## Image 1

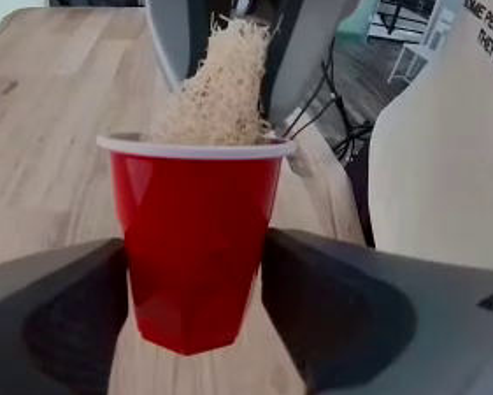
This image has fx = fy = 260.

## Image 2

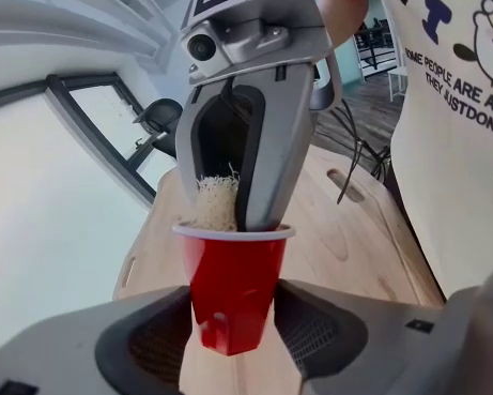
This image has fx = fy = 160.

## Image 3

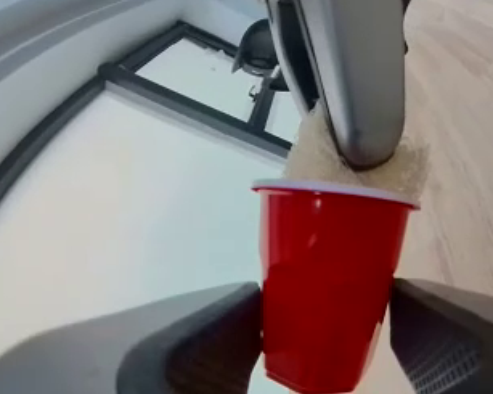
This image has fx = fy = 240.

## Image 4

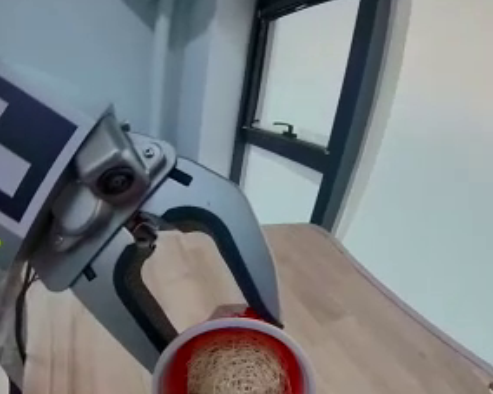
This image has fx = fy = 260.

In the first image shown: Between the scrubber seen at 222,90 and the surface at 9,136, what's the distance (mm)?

The direct distance between the scrubber seen at 222,90 and the surface at 9,136 works out to 365 mm.

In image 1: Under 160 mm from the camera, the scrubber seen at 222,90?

Yes.

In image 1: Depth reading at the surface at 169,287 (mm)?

The camera is separated from the surface at 169,287 by 88 mm.

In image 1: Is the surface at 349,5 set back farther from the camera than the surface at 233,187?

Yes.

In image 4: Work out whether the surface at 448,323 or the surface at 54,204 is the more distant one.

Depth comparison of the surface at 448,323 and the surface at 54,204: the farther is the surface at 448,323.

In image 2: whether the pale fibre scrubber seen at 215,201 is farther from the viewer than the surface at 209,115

No.

